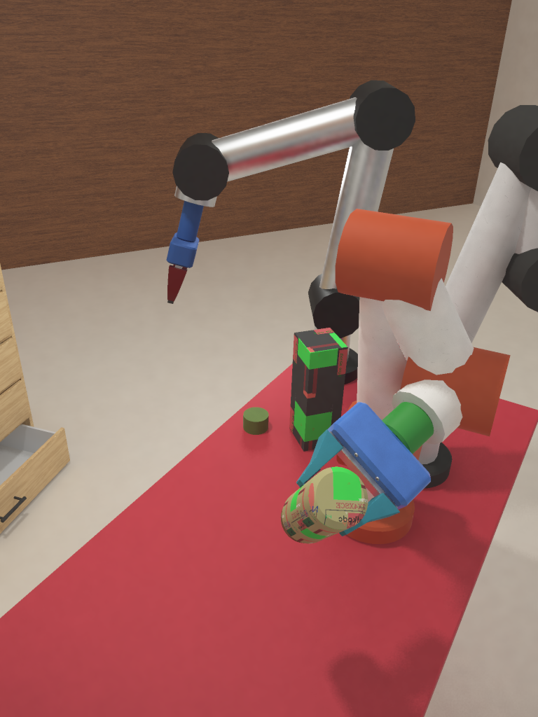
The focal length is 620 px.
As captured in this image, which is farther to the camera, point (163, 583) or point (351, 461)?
point (163, 583)

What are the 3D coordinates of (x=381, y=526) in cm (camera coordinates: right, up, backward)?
(17.3, -25.8, -94.8)

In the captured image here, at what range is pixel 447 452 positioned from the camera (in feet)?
3.633

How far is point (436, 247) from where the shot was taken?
0.653 meters

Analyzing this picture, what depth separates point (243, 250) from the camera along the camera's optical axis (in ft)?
13.033

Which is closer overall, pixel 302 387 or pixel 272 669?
pixel 272 669

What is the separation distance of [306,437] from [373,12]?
366.0cm

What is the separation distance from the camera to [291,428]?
120.6 cm

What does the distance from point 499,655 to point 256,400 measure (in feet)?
3.016

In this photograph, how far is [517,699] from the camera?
144.2 centimetres

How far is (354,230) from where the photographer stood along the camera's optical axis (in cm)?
68.6

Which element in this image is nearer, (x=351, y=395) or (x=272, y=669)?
(x=272, y=669)

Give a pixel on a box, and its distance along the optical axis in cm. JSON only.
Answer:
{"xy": [316, 384], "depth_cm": 108.6}

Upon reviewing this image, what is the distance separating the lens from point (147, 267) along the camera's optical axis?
12.097ft

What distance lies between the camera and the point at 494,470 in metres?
1.121

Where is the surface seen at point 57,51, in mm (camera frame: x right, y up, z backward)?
(-1104, 1600, -3215)

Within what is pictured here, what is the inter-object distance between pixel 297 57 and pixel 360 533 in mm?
3564

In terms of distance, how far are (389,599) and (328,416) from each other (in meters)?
0.355

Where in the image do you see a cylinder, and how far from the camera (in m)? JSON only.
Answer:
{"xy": [256, 421], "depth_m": 1.183}
